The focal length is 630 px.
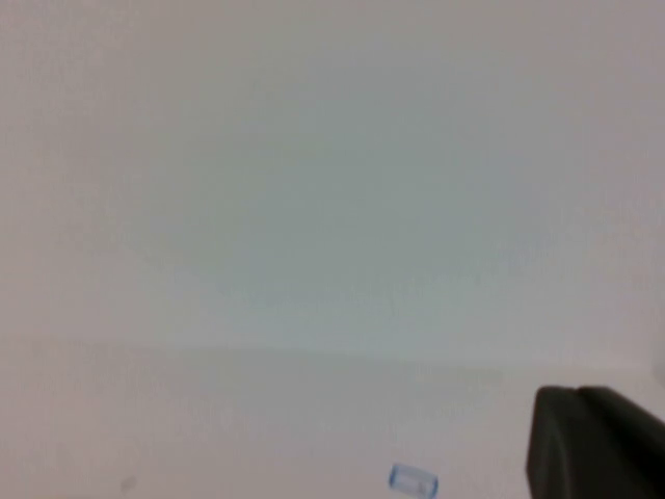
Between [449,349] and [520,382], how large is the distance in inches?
3.02

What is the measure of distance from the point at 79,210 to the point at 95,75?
0.415 ft

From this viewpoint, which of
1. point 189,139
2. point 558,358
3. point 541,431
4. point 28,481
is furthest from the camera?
point 558,358

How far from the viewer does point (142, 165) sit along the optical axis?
22.49 inches

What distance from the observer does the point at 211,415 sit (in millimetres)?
561

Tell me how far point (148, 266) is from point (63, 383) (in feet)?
0.426

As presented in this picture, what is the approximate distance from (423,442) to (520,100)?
12.29 inches

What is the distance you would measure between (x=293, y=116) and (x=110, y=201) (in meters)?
0.188

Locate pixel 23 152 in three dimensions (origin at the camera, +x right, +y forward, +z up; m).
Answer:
(-0.269, 0.566, 0.093)

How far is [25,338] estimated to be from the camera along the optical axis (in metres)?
0.633

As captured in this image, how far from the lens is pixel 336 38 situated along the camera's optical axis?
20.80 inches

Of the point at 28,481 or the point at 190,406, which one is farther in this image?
the point at 190,406

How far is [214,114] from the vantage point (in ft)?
1.813

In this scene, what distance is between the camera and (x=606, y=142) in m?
0.568

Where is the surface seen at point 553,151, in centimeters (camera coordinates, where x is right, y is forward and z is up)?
(20.7, 57.0, 9.5)

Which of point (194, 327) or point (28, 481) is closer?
point (28, 481)

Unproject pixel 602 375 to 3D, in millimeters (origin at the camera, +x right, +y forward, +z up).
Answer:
(292, 666, -126)

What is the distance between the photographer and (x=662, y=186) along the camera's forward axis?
58.5 cm

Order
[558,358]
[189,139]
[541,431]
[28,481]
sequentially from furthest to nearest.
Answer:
1. [558,358]
2. [189,139]
3. [28,481]
4. [541,431]

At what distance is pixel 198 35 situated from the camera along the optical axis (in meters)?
0.527

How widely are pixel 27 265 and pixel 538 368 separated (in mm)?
529

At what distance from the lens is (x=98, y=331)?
2.113 feet

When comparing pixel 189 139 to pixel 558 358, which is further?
pixel 558 358
